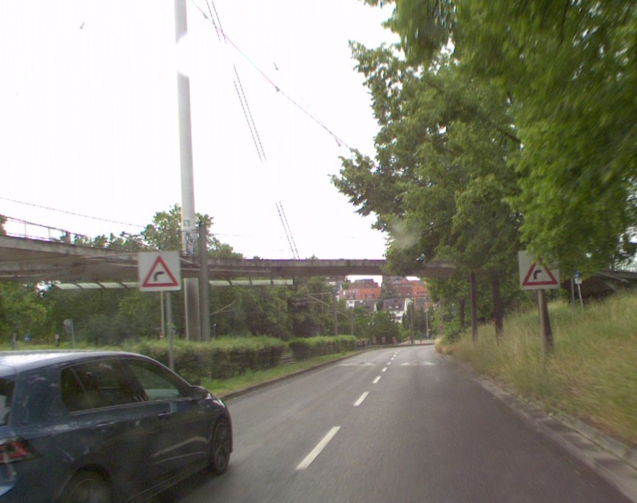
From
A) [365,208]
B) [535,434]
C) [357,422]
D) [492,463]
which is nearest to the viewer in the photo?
[492,463]

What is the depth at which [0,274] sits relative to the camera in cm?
3128

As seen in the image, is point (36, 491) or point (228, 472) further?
point (228, 472)

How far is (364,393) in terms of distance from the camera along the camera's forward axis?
1419cm

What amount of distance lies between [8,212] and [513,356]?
16.6 metres

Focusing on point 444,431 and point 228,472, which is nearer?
point 228,472

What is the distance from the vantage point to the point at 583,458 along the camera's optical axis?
19.3 feet

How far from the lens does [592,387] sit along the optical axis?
715 cm

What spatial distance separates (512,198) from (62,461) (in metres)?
9.42

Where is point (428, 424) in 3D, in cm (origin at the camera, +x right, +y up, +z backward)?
(177, -268, -879)

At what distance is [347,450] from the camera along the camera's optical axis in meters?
7.21

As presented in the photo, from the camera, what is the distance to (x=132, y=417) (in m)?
4.85

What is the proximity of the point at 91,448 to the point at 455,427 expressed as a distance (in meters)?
5.77

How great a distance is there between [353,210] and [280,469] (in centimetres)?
1627

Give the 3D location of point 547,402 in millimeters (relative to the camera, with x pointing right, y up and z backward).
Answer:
(3871, -2478, -9077)

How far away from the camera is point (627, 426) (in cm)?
573

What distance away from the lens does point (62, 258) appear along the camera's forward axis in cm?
2517

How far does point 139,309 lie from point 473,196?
211ft

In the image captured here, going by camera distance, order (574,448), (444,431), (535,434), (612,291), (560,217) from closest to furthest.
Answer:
1. (574,448)
2. (535,434)
3. (444,431)
4. (560,217)
5. (612,291)

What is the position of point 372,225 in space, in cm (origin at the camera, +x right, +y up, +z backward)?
(235, 104, -2369)

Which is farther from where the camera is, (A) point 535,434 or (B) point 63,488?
(A) point 535,434

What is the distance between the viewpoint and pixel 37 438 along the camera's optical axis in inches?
146

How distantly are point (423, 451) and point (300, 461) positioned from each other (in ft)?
4.94
